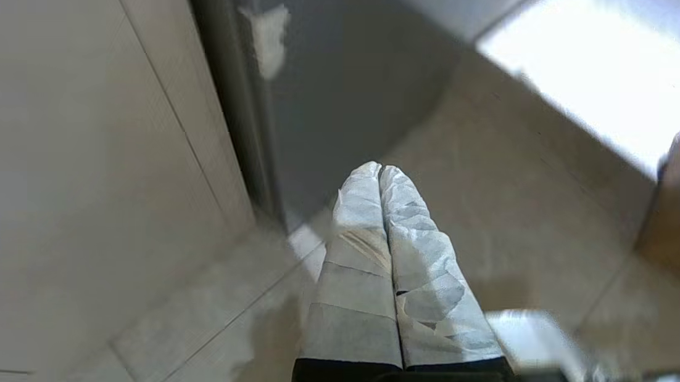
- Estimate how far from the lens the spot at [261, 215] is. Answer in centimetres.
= 110.6
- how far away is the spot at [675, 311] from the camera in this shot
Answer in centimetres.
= 110.2
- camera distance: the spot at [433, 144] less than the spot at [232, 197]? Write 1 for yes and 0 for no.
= 0
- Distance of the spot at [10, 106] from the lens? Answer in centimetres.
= 42.5
